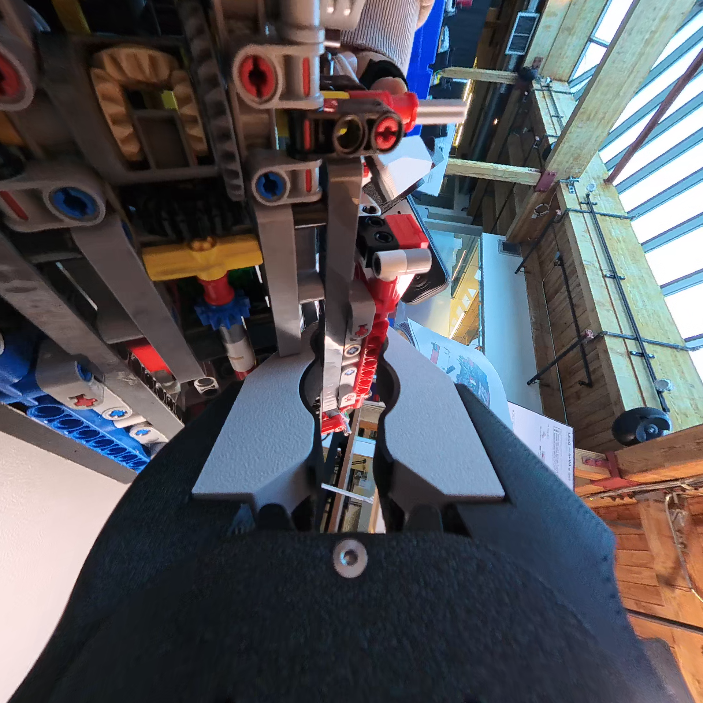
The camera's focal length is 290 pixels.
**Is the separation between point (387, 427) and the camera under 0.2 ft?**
no

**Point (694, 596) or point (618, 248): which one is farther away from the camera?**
point (618, 248)

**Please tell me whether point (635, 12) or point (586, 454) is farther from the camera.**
point (635, 12)

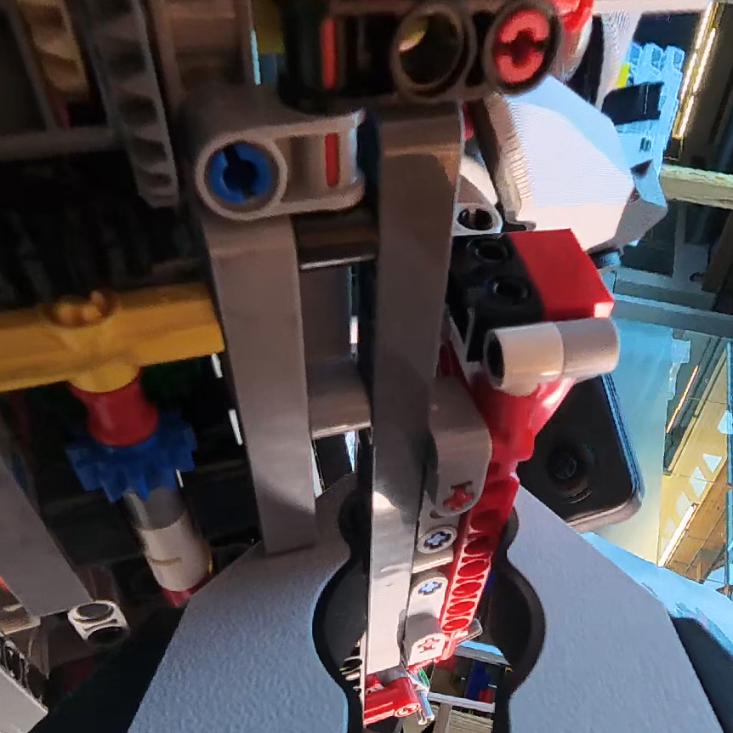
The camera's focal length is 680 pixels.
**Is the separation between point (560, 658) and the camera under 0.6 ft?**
yes

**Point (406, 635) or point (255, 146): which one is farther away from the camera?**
point (406, 635)

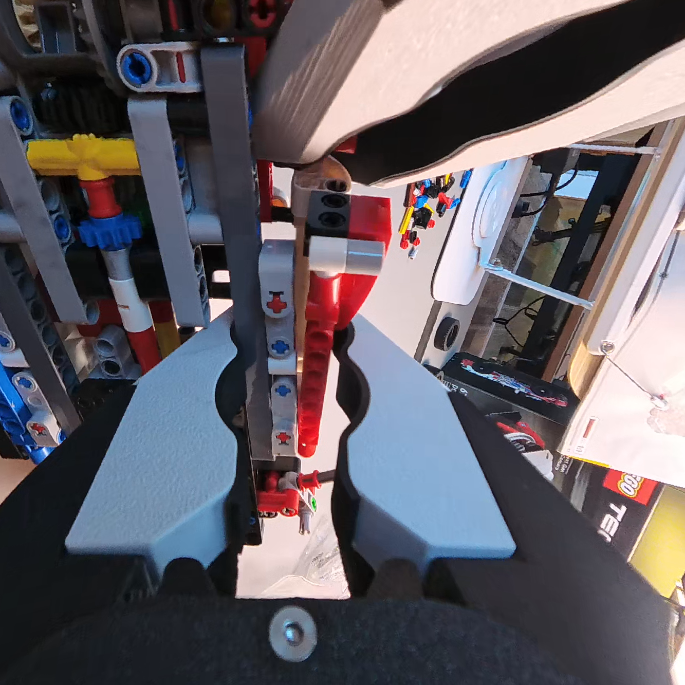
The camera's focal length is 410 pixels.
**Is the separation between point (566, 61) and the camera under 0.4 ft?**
yes

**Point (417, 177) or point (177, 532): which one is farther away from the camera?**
point (417, 177)

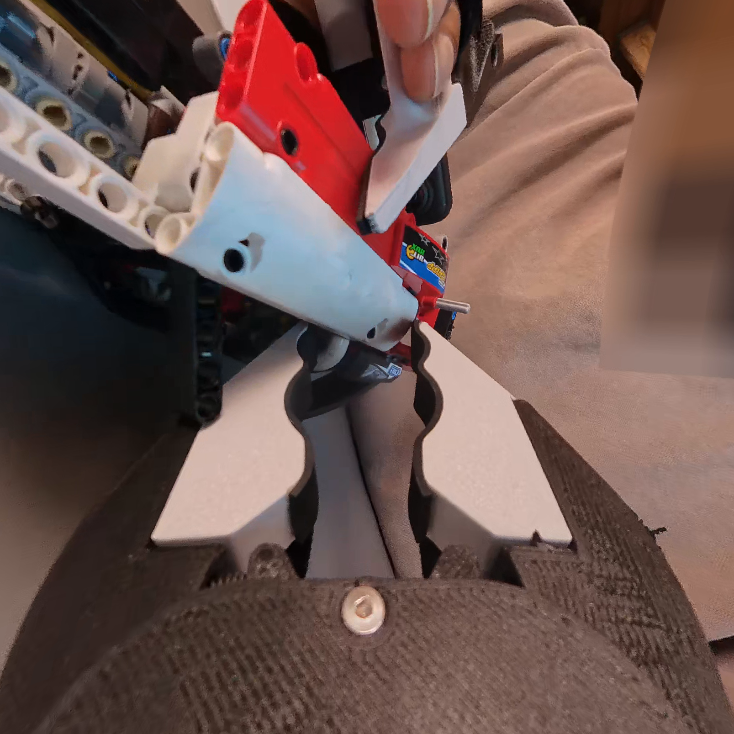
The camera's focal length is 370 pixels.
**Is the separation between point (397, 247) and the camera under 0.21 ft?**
no

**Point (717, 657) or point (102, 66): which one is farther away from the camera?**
point (717, 657)

